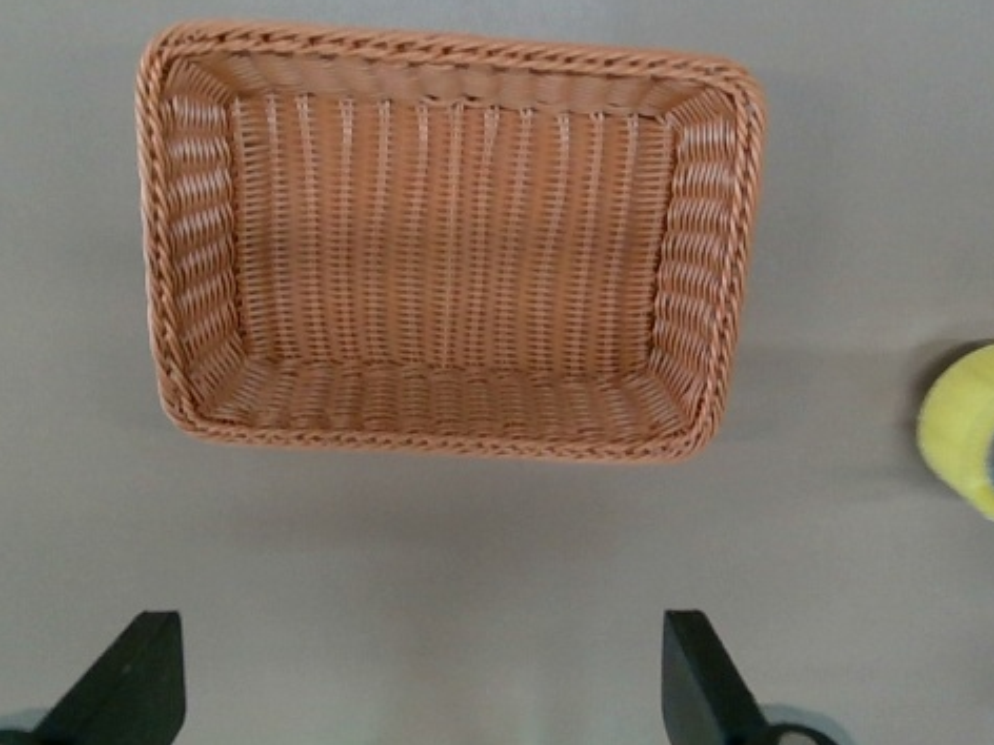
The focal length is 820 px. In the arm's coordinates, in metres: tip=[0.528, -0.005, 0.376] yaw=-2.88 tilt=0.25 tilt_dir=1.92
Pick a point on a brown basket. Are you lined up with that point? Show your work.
Brown basket: at (449, 236)
Where the gripper would land: (445, 225)
Offset right in the picture ≈ 0.002 m
Offset up in the picture ≈ -0.007 m
Picture right, in the arm's axes = (cos(yaw), sin(yaw)) = (cos(-2.88), sin(-2.88)) = (-0.966, -0.259)
Picture up, in the arm's axes = (-sin(yaw), cos(yaw)) = (0.259, -0.966)
Move = offset right × picture right + offset up × picture up = 0.002 × (-0.966, -0.259) + (-0.007) × (0.259, -0.966) = (-0.004, 0.006) m
Target = tip + move = (0.528, -0.005) + (-0.004, 0.006) = (0.524, 0.001) m
Length of the move = √((-0.004)² + 0.006²) = 0.007 m
Lined up (within 0.02 m)? 0.007 < 0.02, so yes
